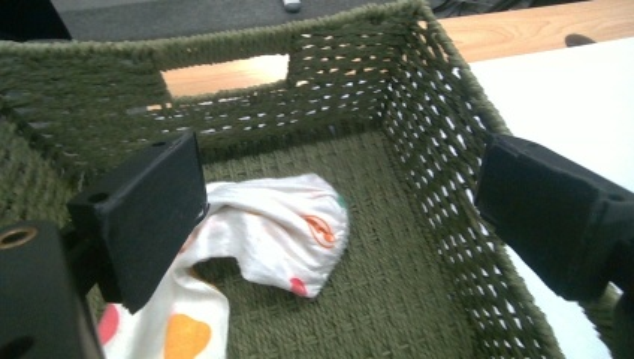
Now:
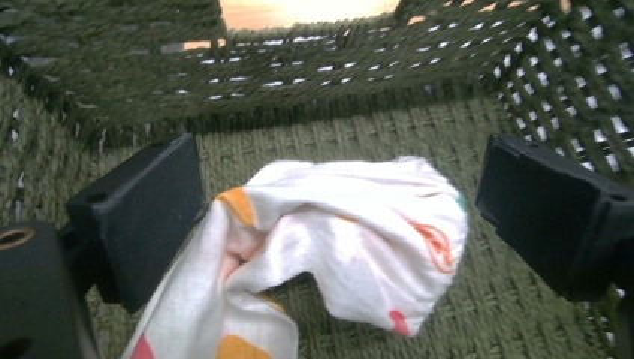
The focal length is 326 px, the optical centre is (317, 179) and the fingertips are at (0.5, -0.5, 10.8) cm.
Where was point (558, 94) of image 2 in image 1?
[408, 126]
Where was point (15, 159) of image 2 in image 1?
[22, 189]
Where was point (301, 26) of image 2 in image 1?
[223, 91]
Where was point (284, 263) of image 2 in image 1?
[210, 245]
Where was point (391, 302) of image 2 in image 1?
[291, 272]
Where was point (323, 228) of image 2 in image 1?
[239, 222]
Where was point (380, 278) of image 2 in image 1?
[280, 254]
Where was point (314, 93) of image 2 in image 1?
[241, 136]
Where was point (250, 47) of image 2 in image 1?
[189, 107]
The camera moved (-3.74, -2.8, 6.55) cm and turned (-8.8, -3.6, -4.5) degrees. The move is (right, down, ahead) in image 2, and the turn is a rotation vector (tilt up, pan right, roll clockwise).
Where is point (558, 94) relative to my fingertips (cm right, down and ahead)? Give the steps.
Same point in image 1: (408, 126)
Lens distortion: small
Corrected for the turn = (408, 126) rotated by (8.8, 3.6, 4.5) degrees = (441, 80)
Shift in x = 441 - 558 = -117 px
Pixels from centre = 441 - 317 = 124 px
Depth = (focal length * move right - pixels from centre * move ahead) / shift = (326 * (-3.74) - 124 * 6.55) / (-117) = (-1219.24 - 812.2) / (-117) = -2031.44 / (-117) = 17.4 cm
Right of the camera: about 13.1 cm
Down from the camera: about -4.6 cm
Offset = (right, down, depth) - fingertips = (13.1, -4.6, 17.4) - (0.5, -0.5, 10.8) = (12.6, -4.1, 6.6) cm
Would closing now pinch that exact spot? no
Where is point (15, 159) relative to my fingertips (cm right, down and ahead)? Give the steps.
Same point in image 1: (22, 189)
Lens distortion: small
Corrected for the turn = (22, 189) rotated by (8.8, 3.6, 4.5) degrees = (56, 118)
Shift in x = 56 - 15 = 41 px
Pixels from centre = 56 - 317 = -261 px
Depth = (focal length * move right - pixels from centre * move ahead) / shift = (326 * (-3.74) - (-261) * 6.55) / 41 = (-1219.24 - (-1709.55)) / 41 = 490.31 / 41 = 12.0 cm
Right of the camera = (x - centre x) * depth / focal length = (15 - 317) * 12.0 / 326 = -11.1 cm
Down from the camera = (y - centre y) * depth / focal length = (159 - 179) * 12.0 / 326 = -0.7 cm
Offset = (right, down, depth) - fingertips = (-11.1, -0.7, 12.0) - (0.5, -0.5, 10.8) = (-11.6, -0.2, 1.2) cm
Would closing now pinch that exact spot? no
